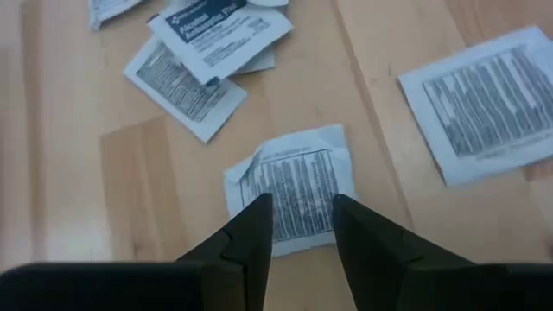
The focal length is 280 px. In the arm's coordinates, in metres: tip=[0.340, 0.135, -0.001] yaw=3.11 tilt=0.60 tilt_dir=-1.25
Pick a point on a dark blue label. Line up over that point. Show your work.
Dark blue label: pixel (191, 22)
Going straight down, the gripper lands at: (307, 205)
Gap right in the image ≈ -0.053 m
Gap up in the image ≈ 0.086 m
Image right, in the arm's axes = (cos(yaw), sin(yaw)) = (cos(3.11), sin(3.11)) = (-1.000, 0.032)
Image up, in the arm's axes = (-sin(yaw), cos(yaw)) = (-0.032, -1.000)
Move = gap right × image right + gap up × image up = -0.053 × (-1.000, 0.032) + 0.086 × (-0.032, -1.000) = (0.050, -0.088) m
New position = tip + move = (0.340, 0.135) + (0.050, -0.088) = (0.390, 0.047) m
Length of the move = √(0.050² + (-0.088)²) = 0.101 m
Already lined up (within 0.02 m)? 0.101 ≥ 0.02, so no
